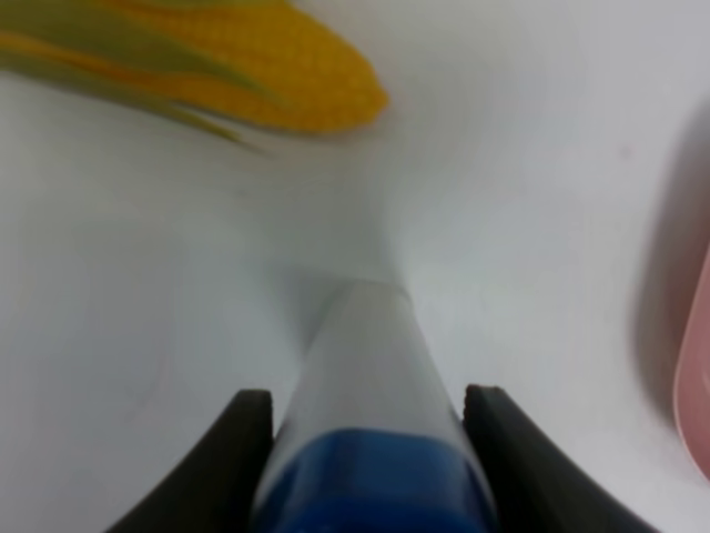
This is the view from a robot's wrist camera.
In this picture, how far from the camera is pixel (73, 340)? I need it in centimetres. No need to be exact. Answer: About 24 cm
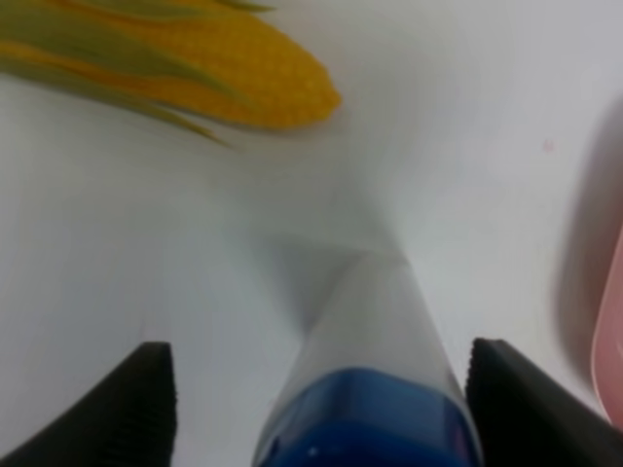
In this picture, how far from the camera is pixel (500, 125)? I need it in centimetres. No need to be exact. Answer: About 21 cm
